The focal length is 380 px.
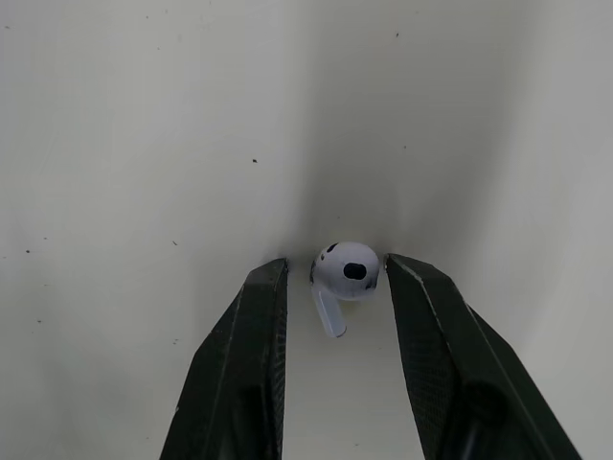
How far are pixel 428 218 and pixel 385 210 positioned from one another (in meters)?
0.012

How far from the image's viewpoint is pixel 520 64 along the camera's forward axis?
0.279 ft

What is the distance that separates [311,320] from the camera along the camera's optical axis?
11.0 cm

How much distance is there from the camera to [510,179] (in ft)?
0.313

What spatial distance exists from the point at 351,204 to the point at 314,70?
0.034 metres

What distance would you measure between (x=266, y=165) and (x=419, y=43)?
0.147ft

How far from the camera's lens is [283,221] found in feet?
0.327

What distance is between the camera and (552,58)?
85 mm

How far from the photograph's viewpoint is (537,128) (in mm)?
91

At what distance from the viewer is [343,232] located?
10.1cm

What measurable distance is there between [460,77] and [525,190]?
3.5cm

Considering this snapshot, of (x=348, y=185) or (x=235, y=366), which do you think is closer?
(x=235, y=366)

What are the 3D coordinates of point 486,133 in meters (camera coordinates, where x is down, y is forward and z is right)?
(-0.024, 0.091, 0.044)

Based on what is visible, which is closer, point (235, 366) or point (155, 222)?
point (235, 366)

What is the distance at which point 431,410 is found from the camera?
0.227 ft

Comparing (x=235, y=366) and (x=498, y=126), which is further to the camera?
(x=498, y=126)

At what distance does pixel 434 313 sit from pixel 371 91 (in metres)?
0.052

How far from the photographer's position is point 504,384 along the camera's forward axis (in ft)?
0.196

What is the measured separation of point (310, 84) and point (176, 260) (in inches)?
2.29

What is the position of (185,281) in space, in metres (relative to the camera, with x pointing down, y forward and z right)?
(0.014, 0.106, -0.035)

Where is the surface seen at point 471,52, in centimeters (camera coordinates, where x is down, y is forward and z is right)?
(-4.0, 8.4, 3.7)
